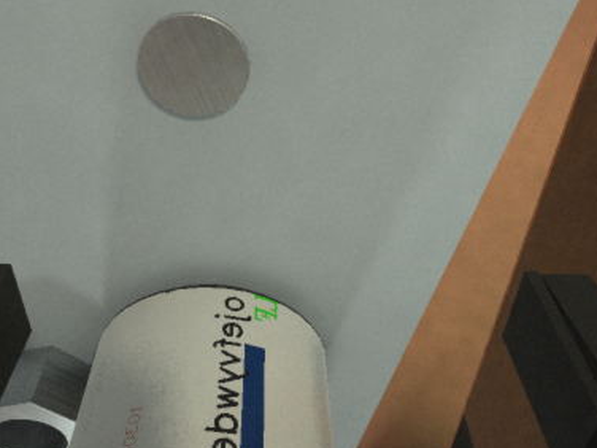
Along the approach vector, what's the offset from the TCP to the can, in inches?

About 0.7 in.

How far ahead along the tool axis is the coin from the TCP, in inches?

2.4 in ahead.

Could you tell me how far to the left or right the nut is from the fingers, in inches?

2.8 in to the left to line up with the nut.

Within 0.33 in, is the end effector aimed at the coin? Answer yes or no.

No.

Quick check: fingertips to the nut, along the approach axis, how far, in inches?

That'd be 2.0 in.

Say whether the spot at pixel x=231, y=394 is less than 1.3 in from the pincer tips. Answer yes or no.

No.

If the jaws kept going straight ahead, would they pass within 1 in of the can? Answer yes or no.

No.

